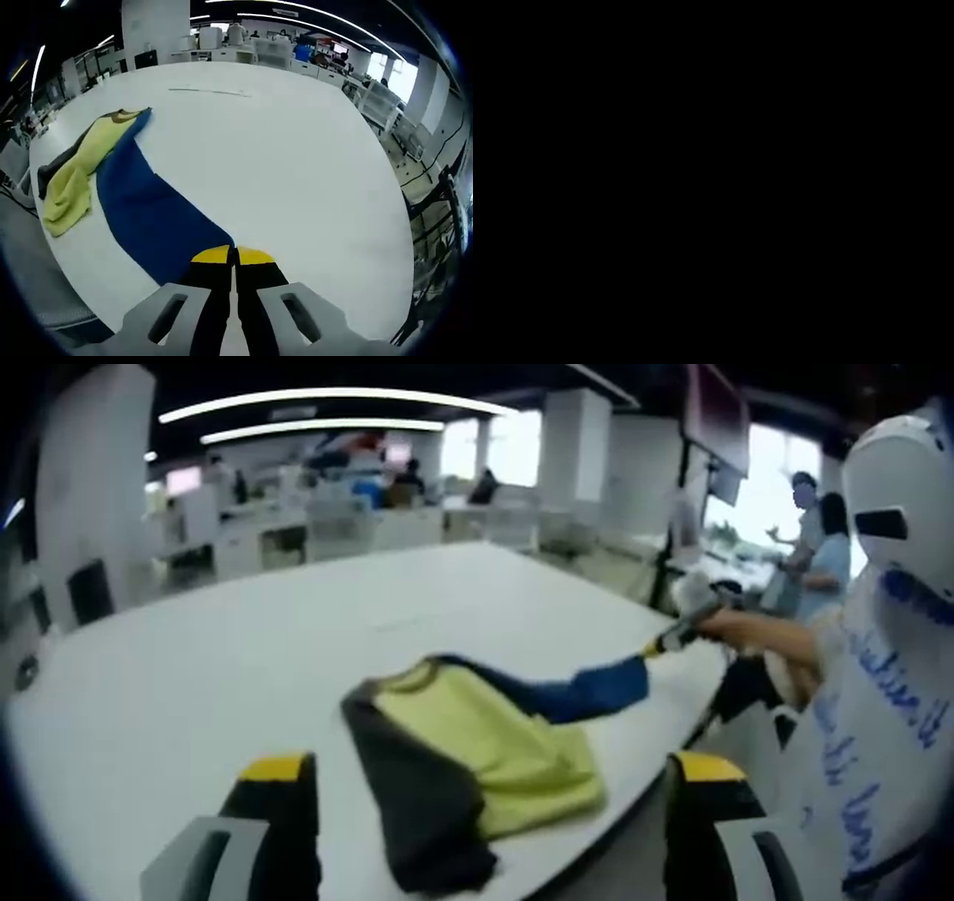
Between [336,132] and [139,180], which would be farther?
[336,132]

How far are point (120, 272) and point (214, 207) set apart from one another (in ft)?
0.479

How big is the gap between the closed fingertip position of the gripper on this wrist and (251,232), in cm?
4.0

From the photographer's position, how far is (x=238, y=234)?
0.164m

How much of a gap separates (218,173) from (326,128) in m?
0.292

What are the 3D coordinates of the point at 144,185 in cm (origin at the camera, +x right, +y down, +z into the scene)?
(-12.4, 1.0, 19.1)

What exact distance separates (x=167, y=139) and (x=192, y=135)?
0.161ft

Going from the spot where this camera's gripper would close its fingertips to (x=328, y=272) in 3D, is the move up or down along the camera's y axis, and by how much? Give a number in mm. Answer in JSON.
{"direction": "down", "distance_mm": 52}

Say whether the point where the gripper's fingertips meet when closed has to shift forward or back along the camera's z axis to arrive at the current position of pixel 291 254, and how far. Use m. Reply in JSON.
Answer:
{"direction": "forward", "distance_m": 0.020}

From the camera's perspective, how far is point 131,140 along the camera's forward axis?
256mm

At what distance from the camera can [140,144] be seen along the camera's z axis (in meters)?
0.258

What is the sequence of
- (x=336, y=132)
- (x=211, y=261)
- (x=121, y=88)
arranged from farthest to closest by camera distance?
(x=121, y=88) > (x=336, y=132) > (x=211, y=261)

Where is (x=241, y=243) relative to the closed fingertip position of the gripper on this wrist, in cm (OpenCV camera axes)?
(-0.4, 1.5, 2.9)

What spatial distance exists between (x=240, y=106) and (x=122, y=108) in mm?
393

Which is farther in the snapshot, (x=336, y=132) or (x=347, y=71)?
(x=347, y=71)

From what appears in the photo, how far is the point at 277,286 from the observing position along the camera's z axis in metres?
0.061

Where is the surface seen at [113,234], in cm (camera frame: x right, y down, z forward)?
(-15.6, 7.2, 14.7)

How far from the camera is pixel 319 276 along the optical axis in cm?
12.9

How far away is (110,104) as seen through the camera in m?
0.426

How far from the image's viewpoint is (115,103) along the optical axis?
0.429m

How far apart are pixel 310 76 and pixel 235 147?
212.3 centimetres

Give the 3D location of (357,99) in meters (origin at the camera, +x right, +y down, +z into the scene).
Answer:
(1.526, -0.973, 1.297)

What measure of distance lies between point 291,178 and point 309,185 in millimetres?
29

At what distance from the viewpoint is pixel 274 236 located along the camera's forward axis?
0.163 metres

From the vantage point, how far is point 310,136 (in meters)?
0.290

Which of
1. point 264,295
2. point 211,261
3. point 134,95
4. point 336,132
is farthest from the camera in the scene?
point 134,95

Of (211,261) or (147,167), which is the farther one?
(147,167)
